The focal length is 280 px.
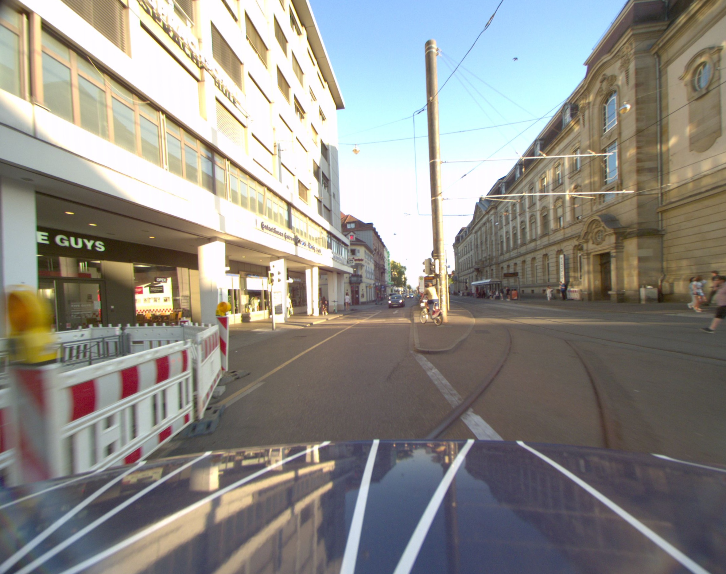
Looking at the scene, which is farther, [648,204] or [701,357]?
[648,204]

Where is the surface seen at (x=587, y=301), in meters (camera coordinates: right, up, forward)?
(17.16, -1.13, 20.40)

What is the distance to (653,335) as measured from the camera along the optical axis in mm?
7814

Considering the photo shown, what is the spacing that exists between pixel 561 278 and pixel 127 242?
36.3 metres

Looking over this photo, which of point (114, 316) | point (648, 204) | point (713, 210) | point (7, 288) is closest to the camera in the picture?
point (7, 288)

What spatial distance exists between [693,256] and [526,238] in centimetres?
2327

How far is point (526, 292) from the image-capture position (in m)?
38.5

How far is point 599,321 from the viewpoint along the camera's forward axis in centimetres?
1116

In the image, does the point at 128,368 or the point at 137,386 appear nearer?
the point at 137,386

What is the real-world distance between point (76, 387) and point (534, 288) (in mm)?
41200

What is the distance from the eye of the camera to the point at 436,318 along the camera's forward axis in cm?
1168

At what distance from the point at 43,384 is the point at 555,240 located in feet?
123

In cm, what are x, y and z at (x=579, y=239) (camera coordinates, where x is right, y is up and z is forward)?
(1892, 408, 2367)

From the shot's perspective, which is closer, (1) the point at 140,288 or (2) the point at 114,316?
(2) the point at 114,316

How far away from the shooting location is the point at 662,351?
6085mm

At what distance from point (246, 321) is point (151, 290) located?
561 cm

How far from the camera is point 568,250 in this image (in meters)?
27.9

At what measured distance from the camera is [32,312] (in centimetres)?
616

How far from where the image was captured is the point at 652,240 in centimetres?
1812

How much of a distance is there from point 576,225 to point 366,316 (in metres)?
22.6

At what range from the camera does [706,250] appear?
50.0ft

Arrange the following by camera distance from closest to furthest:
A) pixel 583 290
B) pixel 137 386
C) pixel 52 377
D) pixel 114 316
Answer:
pixel 137 386
pixel 52 377
pixel 114 316
pixel 583 290

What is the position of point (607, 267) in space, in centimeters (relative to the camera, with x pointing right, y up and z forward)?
(1995, 153, 2178)
